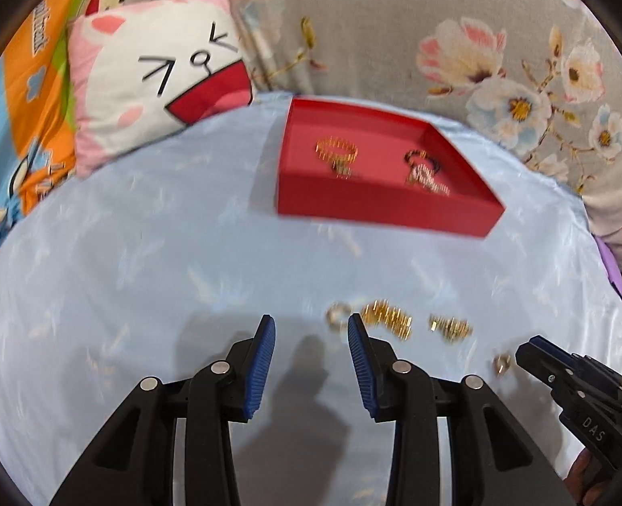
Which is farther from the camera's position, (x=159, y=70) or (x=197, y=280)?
(x=159, y=70)

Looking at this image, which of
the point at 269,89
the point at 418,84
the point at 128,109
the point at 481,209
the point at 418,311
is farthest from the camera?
the point at 269,89

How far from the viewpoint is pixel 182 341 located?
0.433 feet

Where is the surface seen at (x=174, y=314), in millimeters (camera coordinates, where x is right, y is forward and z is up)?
(-91, 143, -40)

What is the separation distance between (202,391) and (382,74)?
553 millimetres

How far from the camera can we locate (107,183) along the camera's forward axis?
23.4cm

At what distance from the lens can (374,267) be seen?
0.630 ft

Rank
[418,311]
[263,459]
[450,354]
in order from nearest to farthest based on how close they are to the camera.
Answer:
[263,459], [450,354], [418,311]

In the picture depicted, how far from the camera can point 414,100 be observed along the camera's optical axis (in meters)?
0.423

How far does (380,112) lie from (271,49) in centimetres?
28.2

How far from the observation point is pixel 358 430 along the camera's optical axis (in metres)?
0.110

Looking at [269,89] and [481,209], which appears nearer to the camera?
[481,209]

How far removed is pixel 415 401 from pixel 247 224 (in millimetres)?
185

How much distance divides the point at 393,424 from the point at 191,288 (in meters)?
0.158

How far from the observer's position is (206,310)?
14.9 cm

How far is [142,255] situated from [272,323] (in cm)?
13.6

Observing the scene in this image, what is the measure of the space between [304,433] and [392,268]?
0.139 meters

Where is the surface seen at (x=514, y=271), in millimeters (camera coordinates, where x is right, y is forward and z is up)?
(234, 213, -20)

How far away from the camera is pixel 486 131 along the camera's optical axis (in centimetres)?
41.1

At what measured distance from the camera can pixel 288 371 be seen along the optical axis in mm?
131

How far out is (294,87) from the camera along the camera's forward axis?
18.00 inches

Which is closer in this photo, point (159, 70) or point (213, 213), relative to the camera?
point (213, 213)

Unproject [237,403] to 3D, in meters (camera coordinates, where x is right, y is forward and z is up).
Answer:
(-0.022, 0.063, -0.045)
